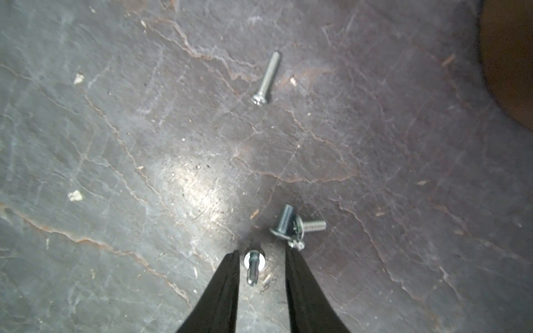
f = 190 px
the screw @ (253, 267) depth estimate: 10 cm.
